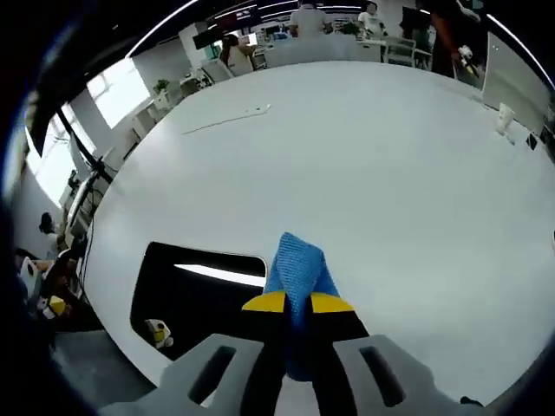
[request] Point (350, 170) vs the cloth located at (298, 276): is the first one farther from the camera?
[reply] yes
[request] Let me know the depth of the white table located at (364, 165). A rough figure will do. Reply in plain English.
[reply] The depth is 24 cm.
[request] Give an estimate of the distance between point (269, 87) and the cloth located at (298, 276). A rough figure will do. Reply in plain English.
[reply] It comes to 65 cm.
